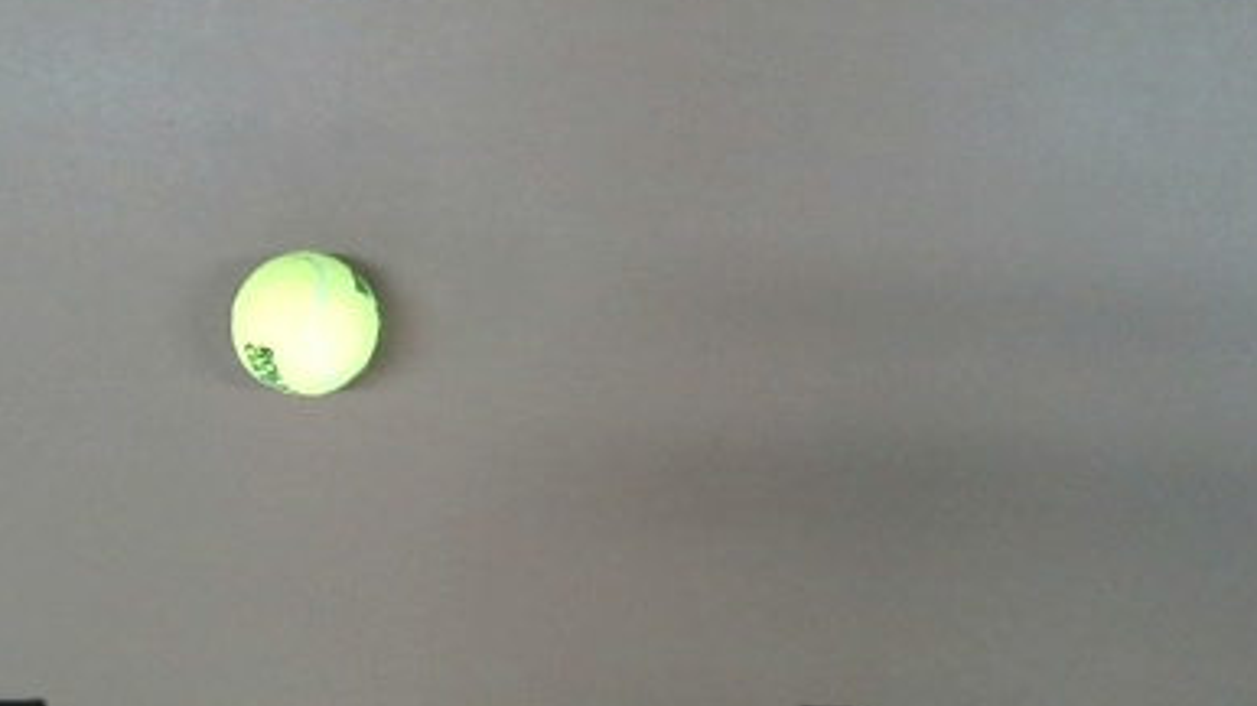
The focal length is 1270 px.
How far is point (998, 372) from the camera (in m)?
0.63
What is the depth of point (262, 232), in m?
0.63
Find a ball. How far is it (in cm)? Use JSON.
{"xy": [307, 320], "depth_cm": 58.0}
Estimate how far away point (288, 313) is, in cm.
58.0
